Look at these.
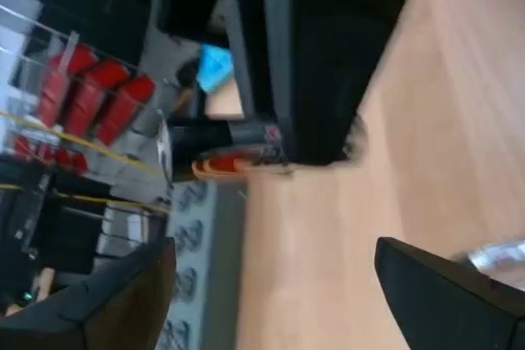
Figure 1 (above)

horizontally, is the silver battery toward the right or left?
right
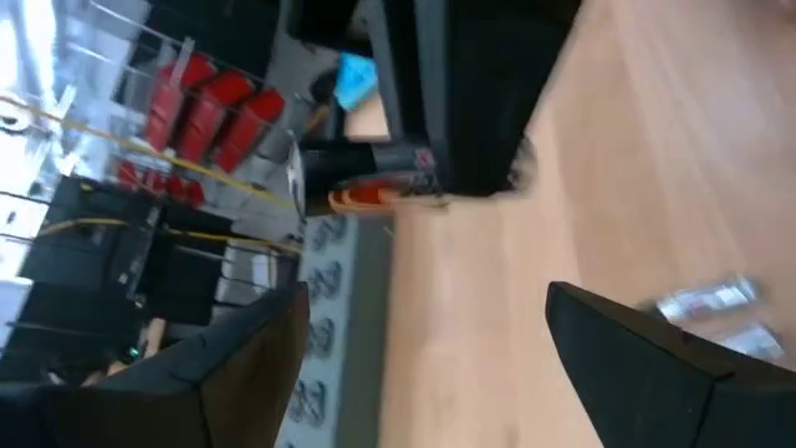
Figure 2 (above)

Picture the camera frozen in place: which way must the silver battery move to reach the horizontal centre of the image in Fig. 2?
left
